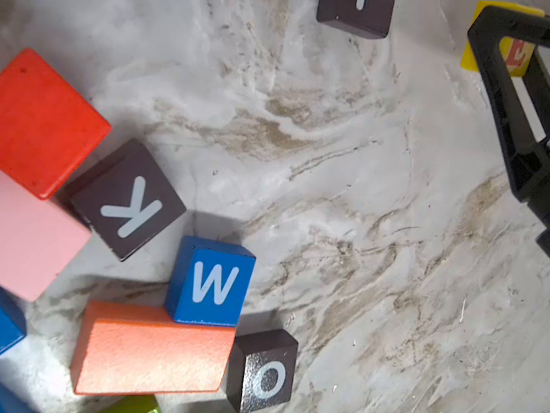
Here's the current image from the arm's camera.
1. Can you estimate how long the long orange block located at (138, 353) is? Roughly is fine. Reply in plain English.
Somewhere around 6cm.
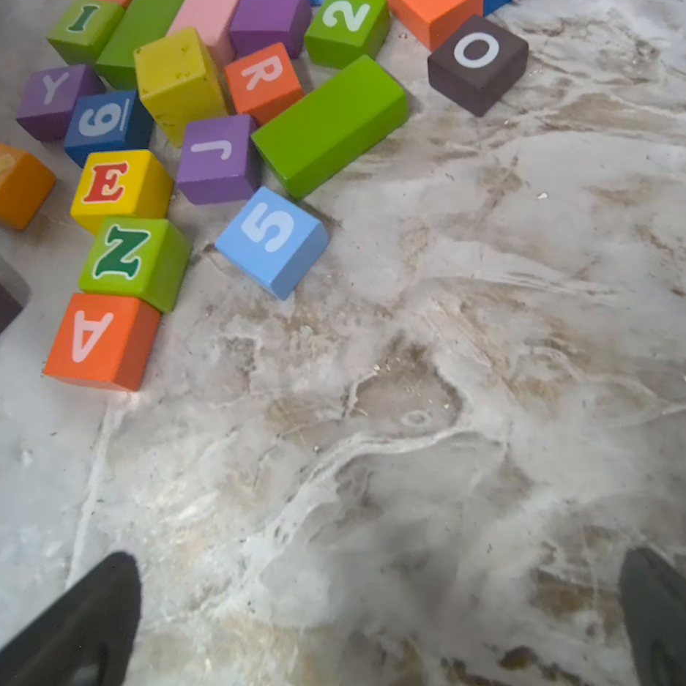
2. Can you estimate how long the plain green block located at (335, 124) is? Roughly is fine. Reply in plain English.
Somewhere around 6cm.
